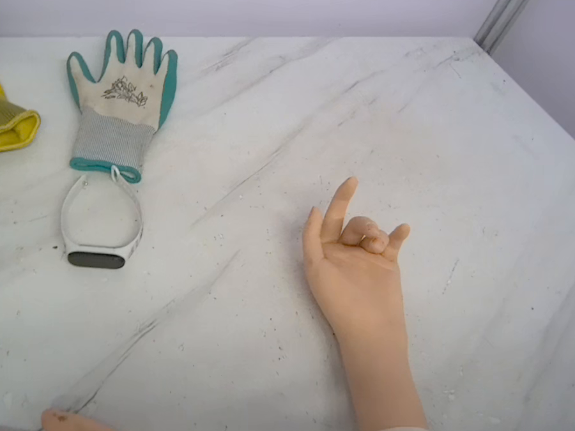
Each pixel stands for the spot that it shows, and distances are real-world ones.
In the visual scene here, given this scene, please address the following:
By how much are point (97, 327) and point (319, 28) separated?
1.844 ft

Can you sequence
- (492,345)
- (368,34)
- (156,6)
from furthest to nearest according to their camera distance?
(368,34) → (156,6) → (492,345)

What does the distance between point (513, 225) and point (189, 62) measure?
0.431m

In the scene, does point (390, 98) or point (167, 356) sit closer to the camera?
point (167, 356)

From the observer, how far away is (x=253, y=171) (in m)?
0.468

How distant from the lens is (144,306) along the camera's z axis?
0.335 m

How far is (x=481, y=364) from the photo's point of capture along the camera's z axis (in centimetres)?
40.8

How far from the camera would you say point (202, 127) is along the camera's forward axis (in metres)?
0.486

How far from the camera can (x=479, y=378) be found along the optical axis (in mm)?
397

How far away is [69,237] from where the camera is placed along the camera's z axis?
351 millimetres

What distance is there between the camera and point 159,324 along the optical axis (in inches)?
13.02

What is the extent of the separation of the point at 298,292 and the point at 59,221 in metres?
0.222

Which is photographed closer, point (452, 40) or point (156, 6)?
point (156, 6)

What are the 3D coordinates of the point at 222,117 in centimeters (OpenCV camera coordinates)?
(-8.1, -10.8, 50.7)

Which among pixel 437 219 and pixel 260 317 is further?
pixel 437 219

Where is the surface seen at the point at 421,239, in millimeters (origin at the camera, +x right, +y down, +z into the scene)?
(136, 24, 481)

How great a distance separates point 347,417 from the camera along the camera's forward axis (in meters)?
0.336

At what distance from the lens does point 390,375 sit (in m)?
0.325

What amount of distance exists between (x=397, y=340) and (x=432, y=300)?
0.330 feet

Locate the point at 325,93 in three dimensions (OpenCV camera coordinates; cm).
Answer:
(4.6, -15.3, 59.8)

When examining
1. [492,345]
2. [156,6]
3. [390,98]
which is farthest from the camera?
[390,98]

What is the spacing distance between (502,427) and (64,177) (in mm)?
431

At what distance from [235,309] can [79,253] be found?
13.6 centimetres
